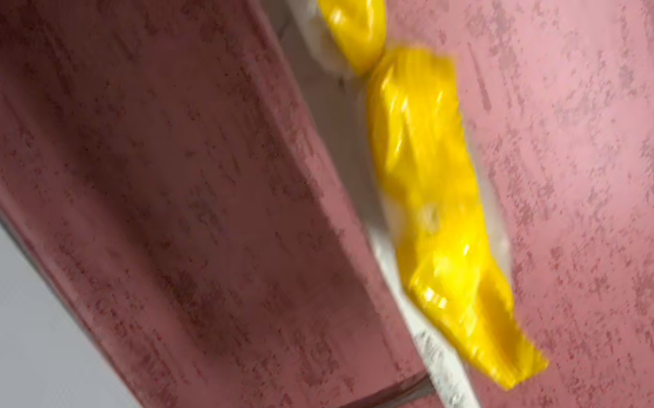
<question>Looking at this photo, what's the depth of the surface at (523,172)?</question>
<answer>55.2 centimetres.</answer>
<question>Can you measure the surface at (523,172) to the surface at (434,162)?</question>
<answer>46.1 centimetres.</answer>
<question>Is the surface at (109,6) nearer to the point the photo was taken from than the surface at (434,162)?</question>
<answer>No.</answer>
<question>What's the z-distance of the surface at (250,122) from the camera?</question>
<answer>54.1 centimetres.</answer>
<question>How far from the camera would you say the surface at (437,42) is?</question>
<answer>51.8 centimetres.</answer>
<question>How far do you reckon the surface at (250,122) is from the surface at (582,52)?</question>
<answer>32.5 centimetres.</answer>
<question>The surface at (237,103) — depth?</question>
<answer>53.5 centimetres.</answer>
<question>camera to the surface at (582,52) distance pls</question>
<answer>51.8 centimetres.</answer>
